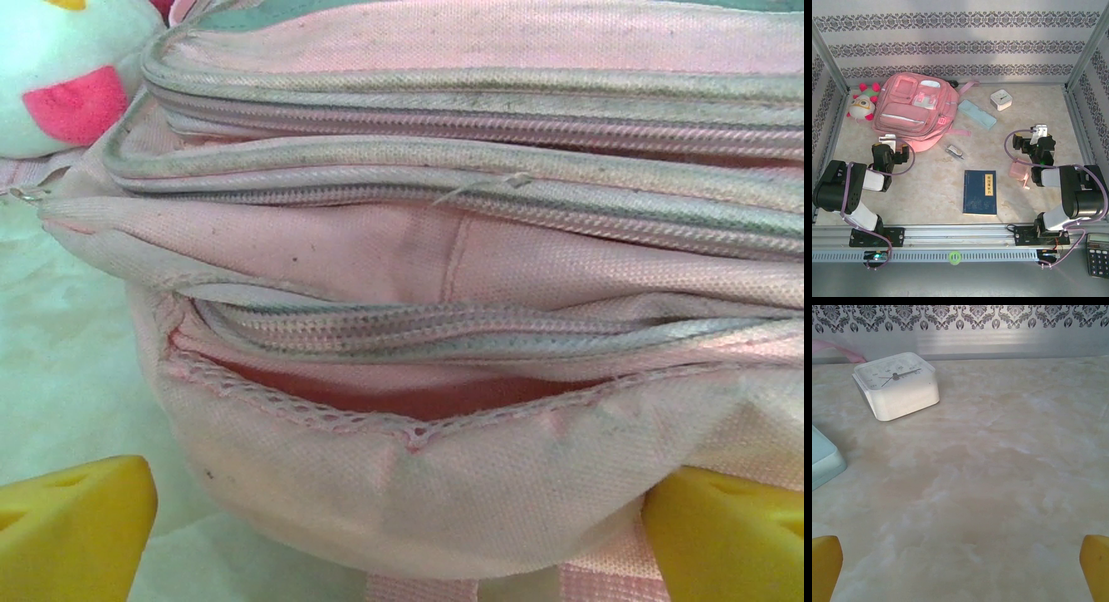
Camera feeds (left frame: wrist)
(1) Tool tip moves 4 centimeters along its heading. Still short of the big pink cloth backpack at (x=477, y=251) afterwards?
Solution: nope
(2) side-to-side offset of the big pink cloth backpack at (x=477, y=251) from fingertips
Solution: 1.6 centimeters to the right
